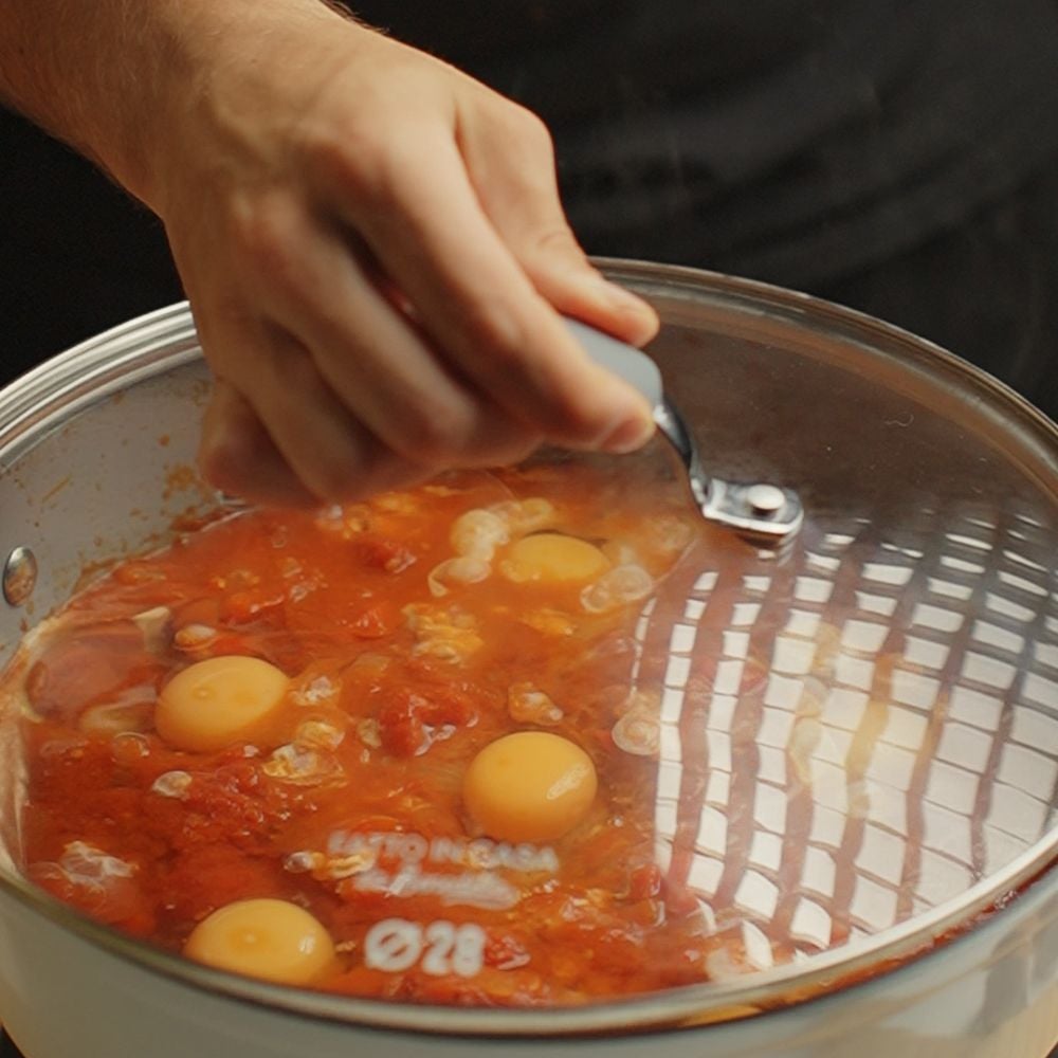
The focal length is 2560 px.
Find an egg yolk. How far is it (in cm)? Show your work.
Pixel: (263, 942)
Edges: (192, 933), (333, 950)
Span in the image = √((333 - 192)² + (950 - 933)²) = 142 px
Actual span ≈ 3.5 cm
Distance from the camera = focal length · actual span / span in the image = 2560 · 3.5 / 142 = 63.1 cm
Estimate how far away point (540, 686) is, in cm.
70.0
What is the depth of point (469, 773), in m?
0.669
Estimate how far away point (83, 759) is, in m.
0.686
